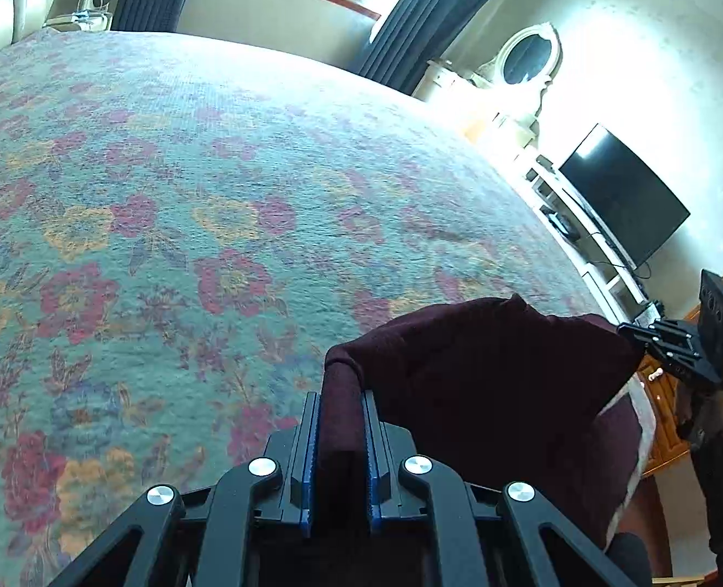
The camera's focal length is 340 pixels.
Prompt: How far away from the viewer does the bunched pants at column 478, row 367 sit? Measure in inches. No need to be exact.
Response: About 7 in from the camera.

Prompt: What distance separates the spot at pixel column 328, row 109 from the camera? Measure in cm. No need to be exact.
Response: About 68 cm.

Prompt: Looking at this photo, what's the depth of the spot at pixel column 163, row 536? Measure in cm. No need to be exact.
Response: Roughly 4 cm from the viewpoint.

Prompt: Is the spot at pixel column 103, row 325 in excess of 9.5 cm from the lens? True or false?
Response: True.

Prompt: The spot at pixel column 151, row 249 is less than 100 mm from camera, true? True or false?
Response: False.

